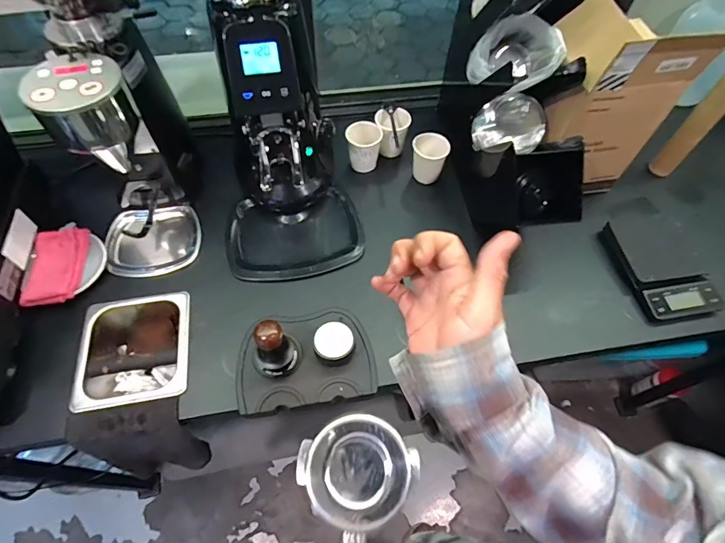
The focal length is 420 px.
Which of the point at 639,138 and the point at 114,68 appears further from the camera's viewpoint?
the point at 639,138

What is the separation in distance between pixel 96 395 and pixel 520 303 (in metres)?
0.701

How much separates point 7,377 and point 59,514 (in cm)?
107.3

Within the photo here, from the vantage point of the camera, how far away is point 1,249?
649 millimetres

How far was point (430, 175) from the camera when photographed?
0.815m

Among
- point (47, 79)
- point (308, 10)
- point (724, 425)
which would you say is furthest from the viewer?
point (724, 425)

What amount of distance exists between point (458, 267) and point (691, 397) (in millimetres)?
1667

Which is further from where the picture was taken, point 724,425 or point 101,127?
point 724,425

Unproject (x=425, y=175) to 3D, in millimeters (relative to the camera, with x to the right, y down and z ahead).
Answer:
(124, -190, 821)

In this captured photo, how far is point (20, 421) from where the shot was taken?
0.607 meters

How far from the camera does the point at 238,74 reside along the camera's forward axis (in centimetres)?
57.0

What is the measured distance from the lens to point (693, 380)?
1468mm

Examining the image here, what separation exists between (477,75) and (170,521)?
1.526 m

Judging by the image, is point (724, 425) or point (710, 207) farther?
point (724, 425)

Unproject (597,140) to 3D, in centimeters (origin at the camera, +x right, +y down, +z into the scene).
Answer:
(38.7, -21.7, 68.4)

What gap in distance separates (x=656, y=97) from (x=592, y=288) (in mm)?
311

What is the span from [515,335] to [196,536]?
1229mm

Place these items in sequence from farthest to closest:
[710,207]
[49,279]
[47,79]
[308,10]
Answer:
1. [710,207]
2. [308,10]
3. [49,279]
4. [47,79]

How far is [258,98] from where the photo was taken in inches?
22.78

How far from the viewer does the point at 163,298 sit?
2.261 ft

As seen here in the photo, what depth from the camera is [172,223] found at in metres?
0.858

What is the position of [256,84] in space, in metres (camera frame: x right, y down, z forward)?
(-0.145, -0.257, 0.570)

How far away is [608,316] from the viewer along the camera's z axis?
27.44 inches
